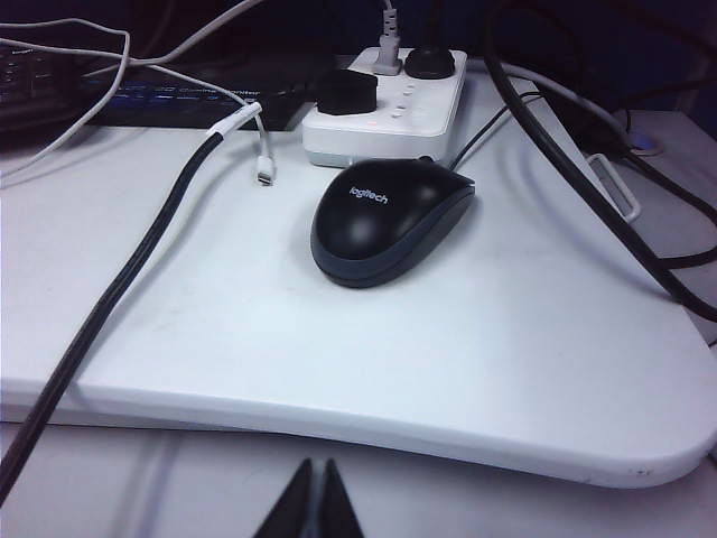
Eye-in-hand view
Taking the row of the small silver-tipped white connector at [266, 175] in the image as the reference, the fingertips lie below it.
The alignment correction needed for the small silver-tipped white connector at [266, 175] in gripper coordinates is 5.6 centimeters to the left and 3.2 centimeters down.
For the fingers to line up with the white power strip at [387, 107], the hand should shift 1.7 centimeters to the right.
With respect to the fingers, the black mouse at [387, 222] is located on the right.
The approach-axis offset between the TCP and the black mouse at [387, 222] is 14.0 centimeters.
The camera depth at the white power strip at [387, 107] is 32.9 centimeters.
